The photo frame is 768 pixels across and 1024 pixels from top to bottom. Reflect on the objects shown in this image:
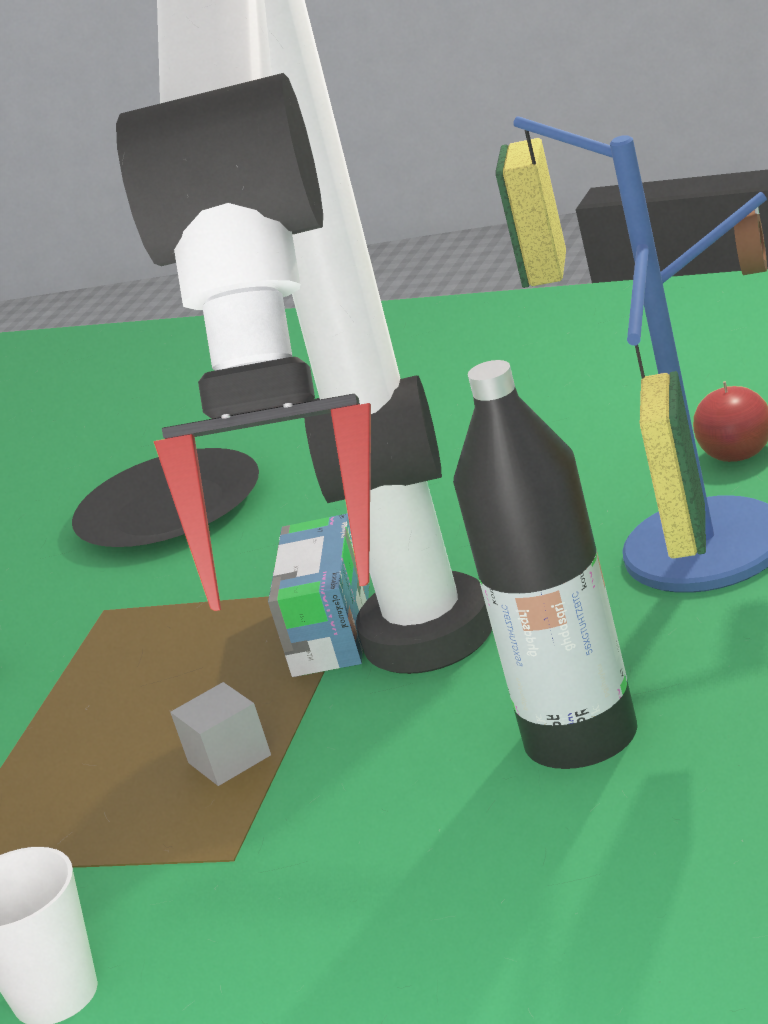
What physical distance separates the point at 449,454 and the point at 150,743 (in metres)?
0.488

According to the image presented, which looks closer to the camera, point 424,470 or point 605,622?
point 605,622

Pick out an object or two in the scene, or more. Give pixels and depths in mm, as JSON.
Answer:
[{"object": "sponge", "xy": [673, 464], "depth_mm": 1499}, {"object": "plate", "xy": [150, 504], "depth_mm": 2151}]

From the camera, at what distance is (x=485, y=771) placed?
160.6 centimetres

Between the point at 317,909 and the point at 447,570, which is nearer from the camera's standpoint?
the point at 317,909

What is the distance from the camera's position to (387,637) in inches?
68.67

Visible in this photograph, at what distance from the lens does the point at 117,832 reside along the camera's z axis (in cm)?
165.5

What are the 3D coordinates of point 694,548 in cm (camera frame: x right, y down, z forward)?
(22.3, 2.6, 153.1)

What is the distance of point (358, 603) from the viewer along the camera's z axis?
5.981 ft

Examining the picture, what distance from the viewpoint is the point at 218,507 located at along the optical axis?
209.6 cm

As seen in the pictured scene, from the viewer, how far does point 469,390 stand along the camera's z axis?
220.8 centimetres

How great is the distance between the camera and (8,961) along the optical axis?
1.436 metres

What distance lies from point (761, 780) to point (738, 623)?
0.211 m

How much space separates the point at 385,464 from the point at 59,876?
0.413 meters

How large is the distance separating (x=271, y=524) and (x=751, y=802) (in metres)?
0.696

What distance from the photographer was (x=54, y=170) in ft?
17.910

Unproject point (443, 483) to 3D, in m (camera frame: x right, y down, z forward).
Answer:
(0.057, -0.027, 2.039)
